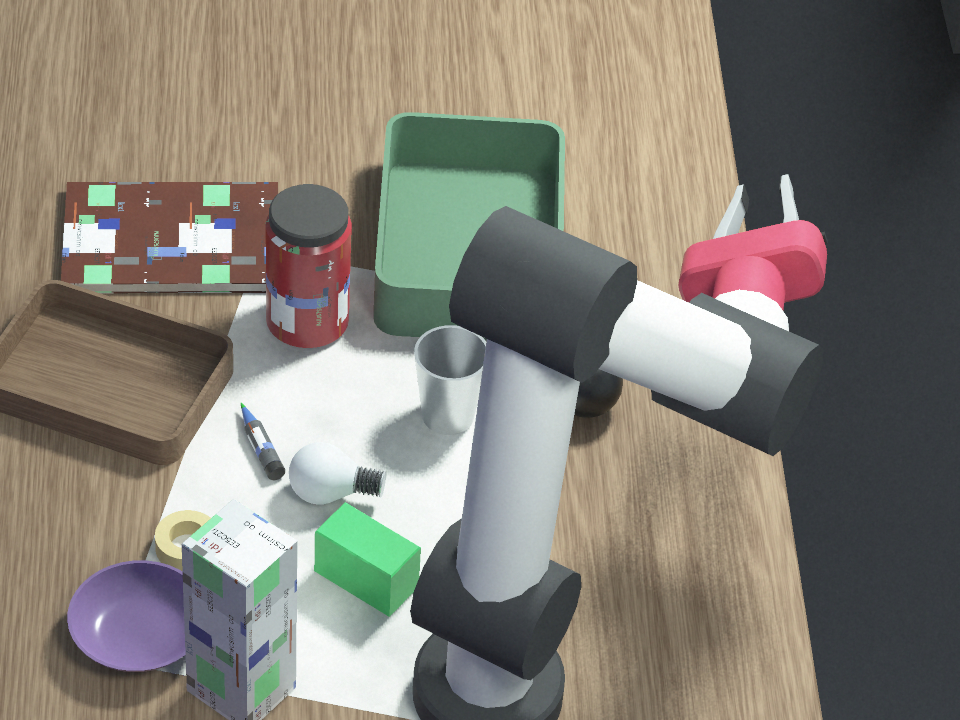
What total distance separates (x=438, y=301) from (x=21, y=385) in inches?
15.79

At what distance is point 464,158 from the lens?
2932mm

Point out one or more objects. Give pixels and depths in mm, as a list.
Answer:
- cup [449, 377]: 2703 mm
- marker [262, 445]: 2645 mm

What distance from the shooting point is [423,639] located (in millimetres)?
2522

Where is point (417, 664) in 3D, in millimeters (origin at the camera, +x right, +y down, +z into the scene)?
(-54, 261, 2461)

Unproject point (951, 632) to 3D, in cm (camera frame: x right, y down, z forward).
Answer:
(61.8, 35.7, 376.4)

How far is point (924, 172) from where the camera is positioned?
4374 mm

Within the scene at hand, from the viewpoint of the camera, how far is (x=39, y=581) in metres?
2.545

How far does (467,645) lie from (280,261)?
48.4 centimetres

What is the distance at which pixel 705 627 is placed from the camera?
100.32 inches

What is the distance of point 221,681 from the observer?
7.936 feet

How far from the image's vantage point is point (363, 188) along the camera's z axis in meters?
2.913

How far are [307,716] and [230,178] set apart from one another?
67.5cm

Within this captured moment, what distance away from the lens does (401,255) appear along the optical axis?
2845 mm

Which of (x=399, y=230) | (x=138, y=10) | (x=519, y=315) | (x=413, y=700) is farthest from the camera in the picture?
(x=138, y=10)

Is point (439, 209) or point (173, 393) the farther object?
point (439, 209)

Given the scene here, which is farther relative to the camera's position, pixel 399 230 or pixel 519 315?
pixel 399 230

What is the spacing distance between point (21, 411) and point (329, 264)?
316mm
